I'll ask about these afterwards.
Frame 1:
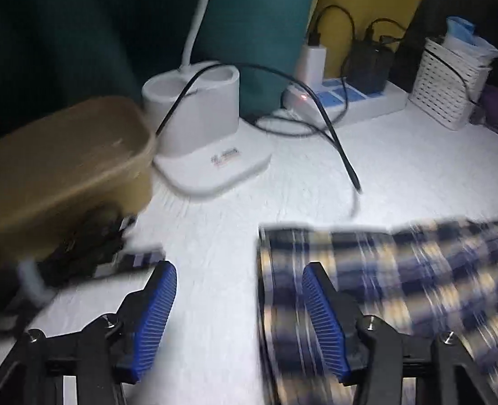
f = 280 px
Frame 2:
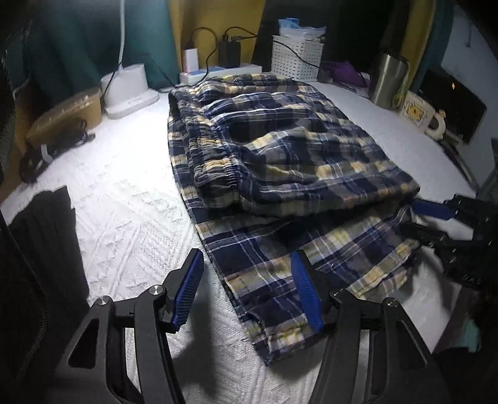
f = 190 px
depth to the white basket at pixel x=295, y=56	31.8 cm
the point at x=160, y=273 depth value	10.9 cm
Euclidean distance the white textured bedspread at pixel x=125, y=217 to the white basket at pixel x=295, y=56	43.9 cm
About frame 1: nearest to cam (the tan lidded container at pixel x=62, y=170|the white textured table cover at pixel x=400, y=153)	the tan lidded container
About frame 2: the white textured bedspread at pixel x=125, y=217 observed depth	13.1 cm
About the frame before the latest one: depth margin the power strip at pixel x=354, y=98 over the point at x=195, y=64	8.0 cm
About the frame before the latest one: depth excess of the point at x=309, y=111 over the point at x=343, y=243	10.2 cm
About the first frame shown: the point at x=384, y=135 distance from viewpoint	30.2 cm
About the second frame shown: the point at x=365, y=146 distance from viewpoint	19.1 cm
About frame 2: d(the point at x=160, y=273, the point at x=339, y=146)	18.7 cm
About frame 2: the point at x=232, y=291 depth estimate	9.5 cm
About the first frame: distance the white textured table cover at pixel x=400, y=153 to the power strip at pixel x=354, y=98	8.6 cm
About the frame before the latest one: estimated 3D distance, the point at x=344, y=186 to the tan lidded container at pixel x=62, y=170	23.1 cm
